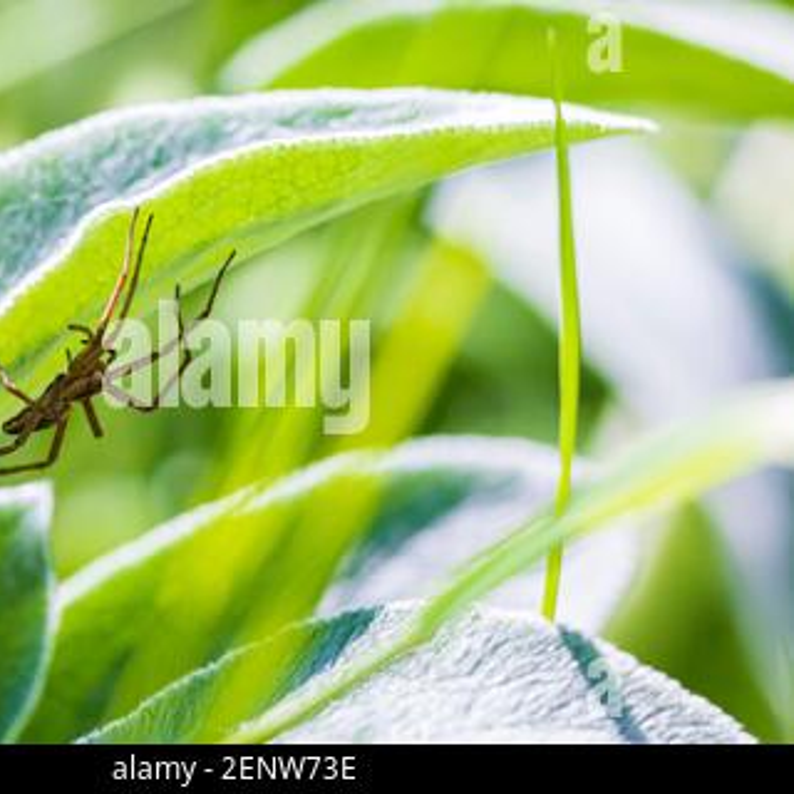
How far off is the brown spider @ (78, 378) from whoever took this picture? (in mm)
Answer: 258
Give me the range from the camera to the spot at pixel (1, 246). (in mm)
Answer: 248
What depth would a depth sensor at the camera report for the spot at pixel (782, 549)? (in mm)
Answer: 287
depth of the curved green stalk
(in mm)
Answer: 244
Quick sanity check: the green leaf @ (430, 691) more than 400 millimetres out from the camera? Reply YES or NO.
Answer: NO
How much distance separates the camera from the spot at pixel (676, 462)? (in mm)
Answer: 223
